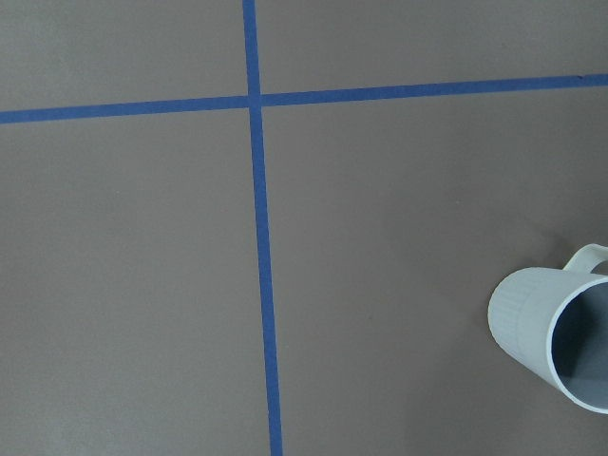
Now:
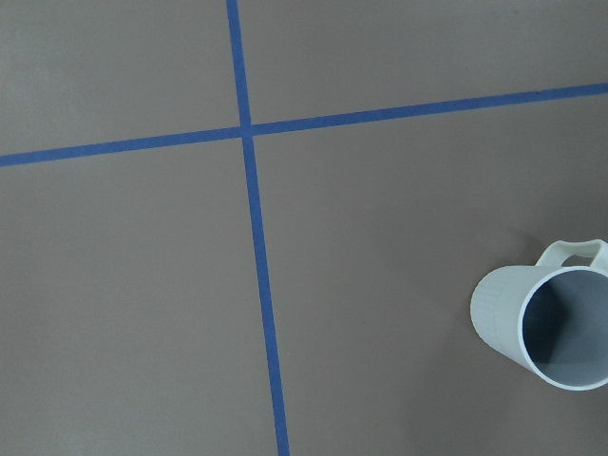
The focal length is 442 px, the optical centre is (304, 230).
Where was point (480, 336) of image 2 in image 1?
[496, 341]
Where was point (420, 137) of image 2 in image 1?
[447, 119]
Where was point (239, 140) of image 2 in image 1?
[246, 110]
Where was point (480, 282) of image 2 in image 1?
[501, 283]
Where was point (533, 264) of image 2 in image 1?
[561, 267]
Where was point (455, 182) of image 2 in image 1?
[482, 172]
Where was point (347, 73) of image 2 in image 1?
[370, 42]
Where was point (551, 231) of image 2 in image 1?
[583, 232]
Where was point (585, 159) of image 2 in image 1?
out of view
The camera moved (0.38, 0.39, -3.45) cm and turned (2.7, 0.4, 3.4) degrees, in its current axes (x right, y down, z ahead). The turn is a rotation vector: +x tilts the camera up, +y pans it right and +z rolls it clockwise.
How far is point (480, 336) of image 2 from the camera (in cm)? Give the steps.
Match in image 1: (496, 341)
Lens distortion: small
Without the rotation = (496, 341) rotated by (-2.7, -0.4, -3.4) degrees = (502, 351)
Shift in x = 502 - 480 = 22 px
Pixels from centre = 502 - 304 = 198 px
Depth = (focal length * move right - pixels from centre * move ahead) / shift = (442 * 0.38 - 198 * (-3.45)) / 22 = (167.96 - (-683.1)) / 22 = 851.06 / 22 = 38.7 cm
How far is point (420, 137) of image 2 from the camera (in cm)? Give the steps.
Match in image 1: (447, 119)
Lens distortion: small
Without the rotation = (447, 119) rotated by (-2.7, -0.4, -3.4) degrees = (436, 133)
Shift in x = 436 - 420 = 16 px
Pixels from centre = 436 - 304 = 132 px
Depth = (focal length * move right - pixels from centre * move ahead) / shift = (442 * 0.38 - 132 * (-3.45)) / 16 = (167.96 - (-455.4)) / 16 = 623.36 / 16 = 39.0 cm
